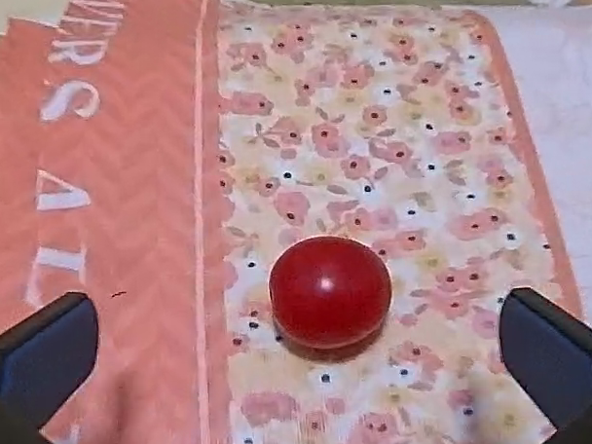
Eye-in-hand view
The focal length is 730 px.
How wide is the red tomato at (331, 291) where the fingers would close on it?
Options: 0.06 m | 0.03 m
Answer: 0.03 m
